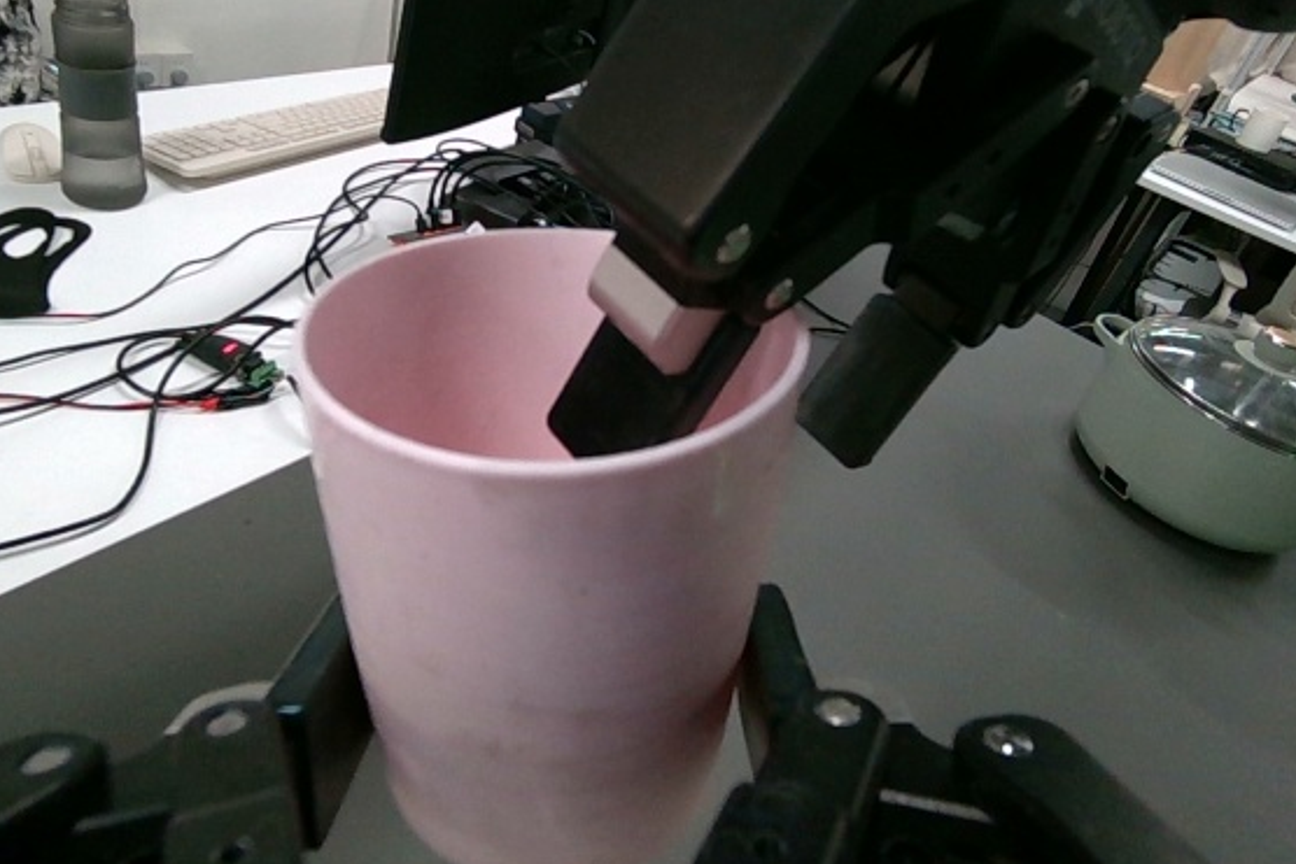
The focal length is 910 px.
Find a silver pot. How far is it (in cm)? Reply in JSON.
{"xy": [1213, 427], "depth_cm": 83.2}
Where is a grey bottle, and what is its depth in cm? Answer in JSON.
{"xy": [101, 143], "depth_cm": 90.6}
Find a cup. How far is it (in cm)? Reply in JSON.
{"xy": [546, 602], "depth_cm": 9.6}
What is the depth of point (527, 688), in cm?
10.3
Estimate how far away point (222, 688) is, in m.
0.54
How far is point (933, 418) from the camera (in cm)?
96.4
